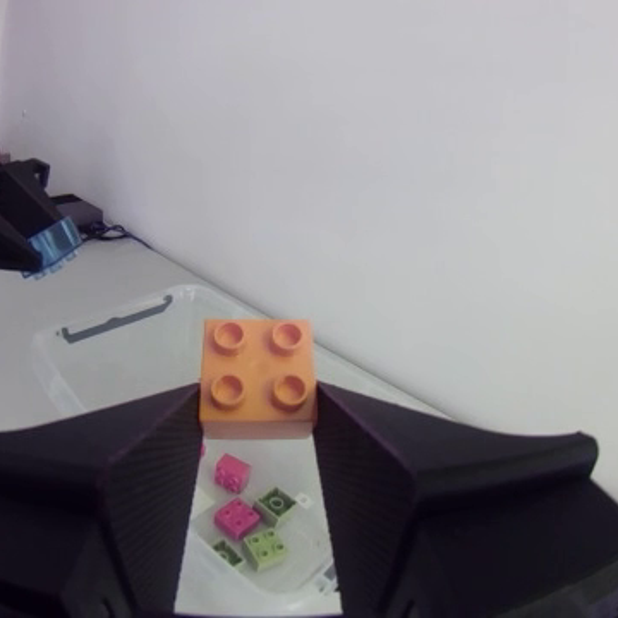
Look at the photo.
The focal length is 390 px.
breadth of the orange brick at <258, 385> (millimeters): 30
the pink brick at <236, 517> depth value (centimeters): 32.0
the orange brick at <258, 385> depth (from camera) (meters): 0.102
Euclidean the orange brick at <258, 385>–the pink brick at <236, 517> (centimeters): 28.9
